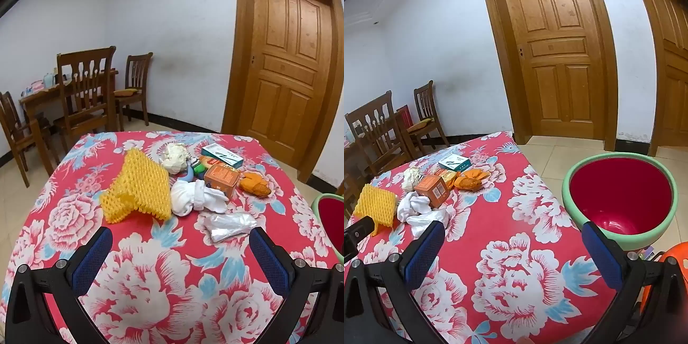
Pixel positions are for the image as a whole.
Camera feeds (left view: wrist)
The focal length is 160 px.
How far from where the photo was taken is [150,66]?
1639 millimetres

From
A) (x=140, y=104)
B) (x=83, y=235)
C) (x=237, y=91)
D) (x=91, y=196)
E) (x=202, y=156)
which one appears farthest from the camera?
(x=140, y=104)

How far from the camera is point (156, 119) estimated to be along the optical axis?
78.20 inches

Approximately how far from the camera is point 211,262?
0.181 meters

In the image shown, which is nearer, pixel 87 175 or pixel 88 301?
pixel 88 301

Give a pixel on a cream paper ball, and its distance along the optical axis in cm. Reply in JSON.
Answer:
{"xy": [175, 158], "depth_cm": 29.9}

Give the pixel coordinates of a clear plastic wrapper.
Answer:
(227, 225)

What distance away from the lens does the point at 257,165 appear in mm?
363

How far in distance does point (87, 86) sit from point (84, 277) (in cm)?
114.7

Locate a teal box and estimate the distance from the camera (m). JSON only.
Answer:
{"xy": [222, 155], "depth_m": 0.353}

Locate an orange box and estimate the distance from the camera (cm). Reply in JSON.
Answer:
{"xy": [222, 179], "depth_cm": 24.5}

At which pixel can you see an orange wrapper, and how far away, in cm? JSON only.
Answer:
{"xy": [255, 185], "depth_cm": 26.2}

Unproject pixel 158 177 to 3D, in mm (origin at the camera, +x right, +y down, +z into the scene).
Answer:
(-19, 8, 221)

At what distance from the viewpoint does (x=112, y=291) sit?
0.144 m

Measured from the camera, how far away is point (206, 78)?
1.358 metres

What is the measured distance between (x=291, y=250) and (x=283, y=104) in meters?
1.512

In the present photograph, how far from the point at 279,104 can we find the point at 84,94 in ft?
5.303

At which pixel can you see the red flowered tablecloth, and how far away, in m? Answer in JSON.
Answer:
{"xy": [160, 265], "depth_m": 0.178}

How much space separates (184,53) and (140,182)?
1675mm

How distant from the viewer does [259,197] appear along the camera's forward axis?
0.273m

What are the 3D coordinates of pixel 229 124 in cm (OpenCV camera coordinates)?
(53.7, -45.5, 144.2)

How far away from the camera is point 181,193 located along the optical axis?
0.231 metres

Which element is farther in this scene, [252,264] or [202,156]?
[202,156]
